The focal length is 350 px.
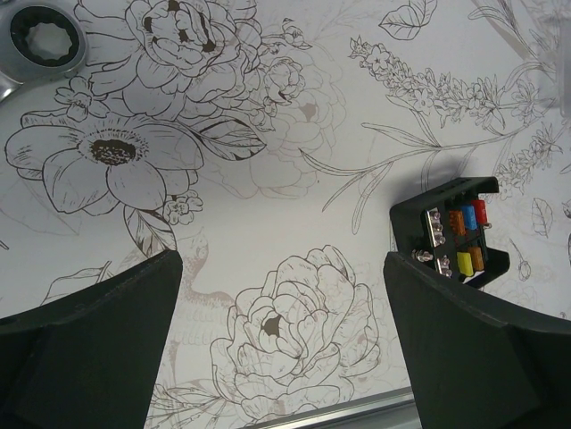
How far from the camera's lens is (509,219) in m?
0.343

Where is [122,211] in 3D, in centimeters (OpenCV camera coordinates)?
(-9.5, -0.3, 20.3)

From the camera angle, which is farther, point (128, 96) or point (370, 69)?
point (370, 69)

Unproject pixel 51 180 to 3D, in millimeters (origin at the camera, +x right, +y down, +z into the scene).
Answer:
(-127, -19, 188)

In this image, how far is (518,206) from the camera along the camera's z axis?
34.6 cm

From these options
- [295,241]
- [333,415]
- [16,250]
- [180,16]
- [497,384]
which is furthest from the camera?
[333,415]

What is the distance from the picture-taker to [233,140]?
0.225 metres

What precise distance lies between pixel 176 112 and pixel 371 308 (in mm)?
207

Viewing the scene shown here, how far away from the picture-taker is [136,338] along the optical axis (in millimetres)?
106

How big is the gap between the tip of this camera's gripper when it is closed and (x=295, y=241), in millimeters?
101

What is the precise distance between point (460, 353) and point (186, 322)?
0.584 feet

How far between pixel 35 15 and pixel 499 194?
0.375 m

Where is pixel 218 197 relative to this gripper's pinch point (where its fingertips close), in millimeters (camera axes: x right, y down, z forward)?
(-37, -30, 75)

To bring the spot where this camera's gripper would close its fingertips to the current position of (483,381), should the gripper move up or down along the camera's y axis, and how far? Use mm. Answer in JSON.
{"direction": "down", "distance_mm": 19}

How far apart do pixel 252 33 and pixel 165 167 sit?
0.339 ft

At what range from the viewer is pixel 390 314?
0.291 metres

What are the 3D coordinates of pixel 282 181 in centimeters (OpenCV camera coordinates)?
(-0.2, -2.3, 24.2)

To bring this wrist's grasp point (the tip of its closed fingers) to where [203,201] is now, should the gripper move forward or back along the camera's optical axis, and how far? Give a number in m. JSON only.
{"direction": "forward", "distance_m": 0.072}

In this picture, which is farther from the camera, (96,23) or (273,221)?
(273,221)

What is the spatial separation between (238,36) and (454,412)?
22.3 cm

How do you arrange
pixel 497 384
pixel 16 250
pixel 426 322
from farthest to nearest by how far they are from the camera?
pixel 16 250 > pixel 426 322 > pixel 497 384

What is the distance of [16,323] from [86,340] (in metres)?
0.014

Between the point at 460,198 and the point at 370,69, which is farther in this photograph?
the point at 460,198

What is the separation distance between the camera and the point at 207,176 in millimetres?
221

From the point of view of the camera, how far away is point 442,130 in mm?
296

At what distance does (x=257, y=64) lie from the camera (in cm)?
22.7

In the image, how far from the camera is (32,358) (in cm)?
6.3
